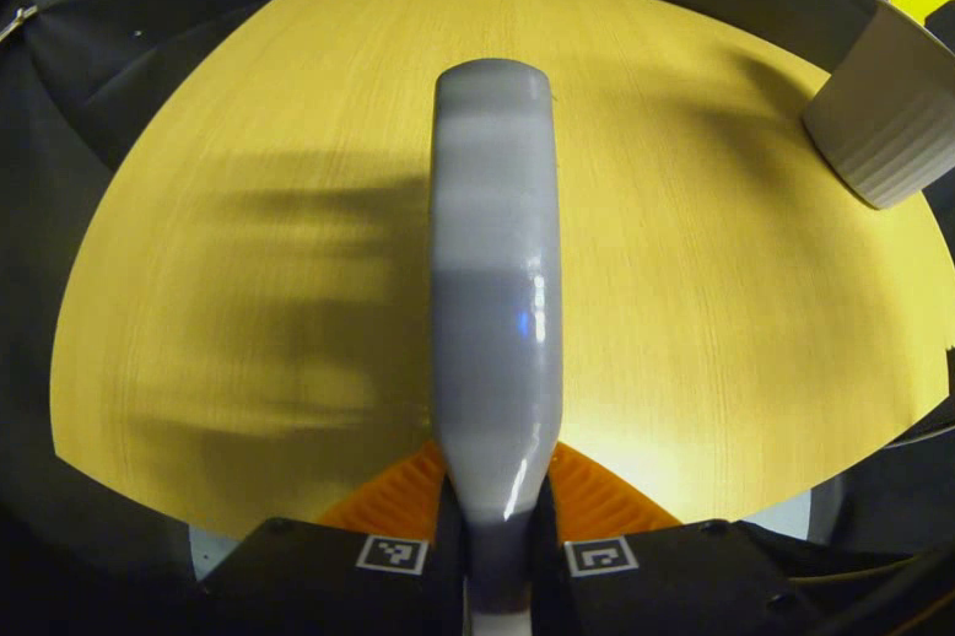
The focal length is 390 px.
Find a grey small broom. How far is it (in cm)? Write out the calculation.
Location: (495, 269)
Endpoints: (433, 379), (561, 378)
Size in the image = √((561 − 433)² + (379 − 378)²) = 128 px
Real size ≈ 3.0 cm
Depth = focal length × real size ÷ size in the image = 390 × 3.0 ÷ 128 = 9.1 cm
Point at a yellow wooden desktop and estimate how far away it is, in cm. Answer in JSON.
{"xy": [697, 306], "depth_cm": 18.2}
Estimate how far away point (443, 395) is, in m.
0.09
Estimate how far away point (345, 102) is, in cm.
21.5
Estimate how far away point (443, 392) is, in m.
0.09
